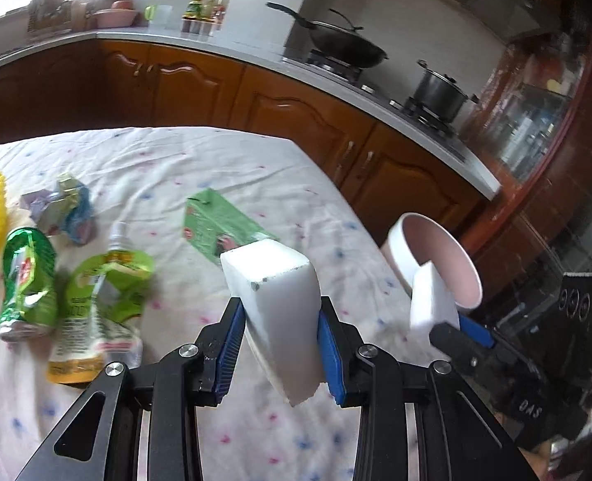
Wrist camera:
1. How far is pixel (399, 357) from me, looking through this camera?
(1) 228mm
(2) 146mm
1
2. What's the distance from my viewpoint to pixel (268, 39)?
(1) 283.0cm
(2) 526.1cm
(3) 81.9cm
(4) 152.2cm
3
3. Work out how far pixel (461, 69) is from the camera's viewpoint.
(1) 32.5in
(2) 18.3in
1
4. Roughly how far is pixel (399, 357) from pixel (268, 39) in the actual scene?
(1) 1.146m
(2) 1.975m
1
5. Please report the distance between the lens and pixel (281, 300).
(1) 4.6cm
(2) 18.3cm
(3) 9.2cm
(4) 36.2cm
3
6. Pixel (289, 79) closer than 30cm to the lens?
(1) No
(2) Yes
1
